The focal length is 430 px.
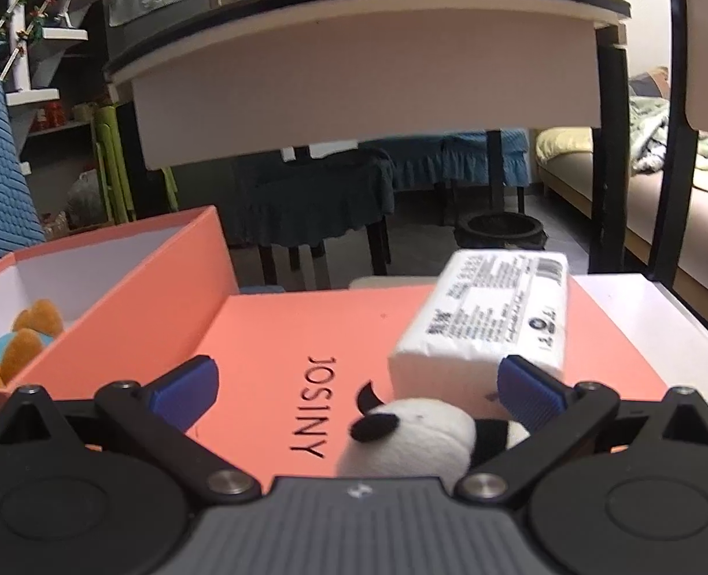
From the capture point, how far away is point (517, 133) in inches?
66.35

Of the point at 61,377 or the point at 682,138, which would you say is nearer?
the point at 61,377

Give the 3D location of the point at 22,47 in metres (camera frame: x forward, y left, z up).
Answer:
(0.861, 1.012, 0.701)

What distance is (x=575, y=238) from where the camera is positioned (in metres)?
1.559

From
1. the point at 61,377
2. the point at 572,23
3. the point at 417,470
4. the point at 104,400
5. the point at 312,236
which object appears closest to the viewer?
the point at 104,400

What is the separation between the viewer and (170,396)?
102mm

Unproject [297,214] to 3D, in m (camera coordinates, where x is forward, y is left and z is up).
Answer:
(1.204, 0.160, 0.205)

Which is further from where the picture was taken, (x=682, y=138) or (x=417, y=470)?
(x=682, y=138)

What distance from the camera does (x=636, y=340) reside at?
1.070 ft

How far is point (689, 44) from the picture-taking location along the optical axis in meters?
0.297

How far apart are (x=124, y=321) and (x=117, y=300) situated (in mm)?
15

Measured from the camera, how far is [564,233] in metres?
1.621

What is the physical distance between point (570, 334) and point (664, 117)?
115.5 cm

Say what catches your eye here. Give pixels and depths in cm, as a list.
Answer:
- small panda toy (414, 438): 14.3 cm
- low white table (674, 345): 30.6 cm
- white tissue pack (489, 328): 21.0 cm
- coral box lid (281, 339): 33.4 cm

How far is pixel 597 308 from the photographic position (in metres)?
0.324

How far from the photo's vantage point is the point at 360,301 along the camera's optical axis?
0.378 meters

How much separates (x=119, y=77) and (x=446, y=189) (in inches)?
66.48

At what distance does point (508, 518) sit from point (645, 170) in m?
1.293
